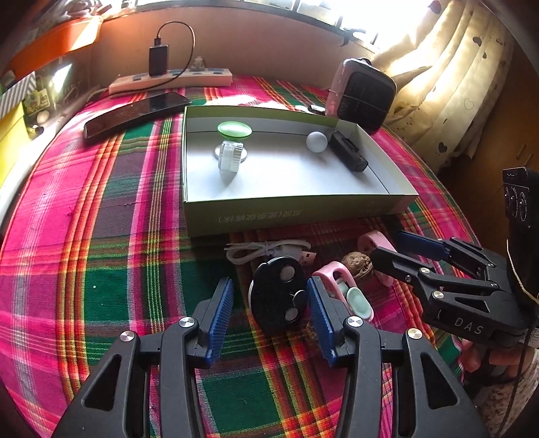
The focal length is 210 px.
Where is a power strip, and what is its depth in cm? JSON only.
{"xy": [193, 76], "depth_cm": 29.7}
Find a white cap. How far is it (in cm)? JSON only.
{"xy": [231, 149], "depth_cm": 16.3}
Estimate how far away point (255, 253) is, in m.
0.135
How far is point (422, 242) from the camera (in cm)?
15.6
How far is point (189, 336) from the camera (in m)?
0.069
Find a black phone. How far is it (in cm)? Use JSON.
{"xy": [124, 117], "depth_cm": 19.3}
